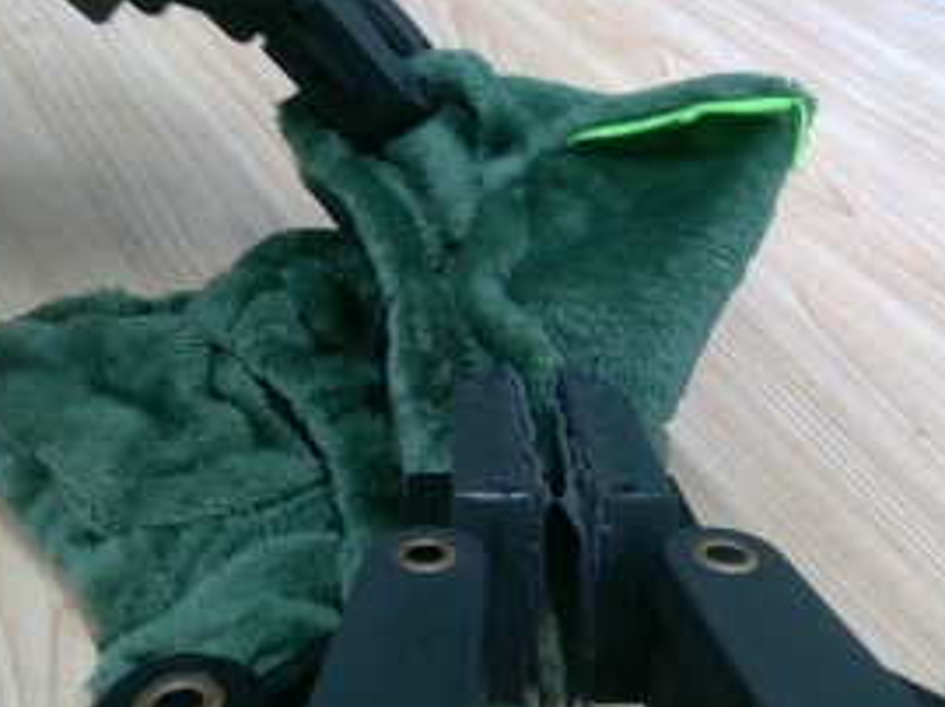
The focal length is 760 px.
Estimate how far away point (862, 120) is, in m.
0.315
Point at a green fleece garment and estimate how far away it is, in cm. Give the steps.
Location: (197, 428)
Endpoints: (30, 530), (792, 86)
Span in the image = √((792 − 30)² + (530 − 86)²) = 882 px
Physical span ≈ 18.4 cm
Depth = focal length × physical span ÷ span in the image = 760 × 18.4 ÷ 882 = 15.9 cm
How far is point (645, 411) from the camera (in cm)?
14.3
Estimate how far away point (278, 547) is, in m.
0.161
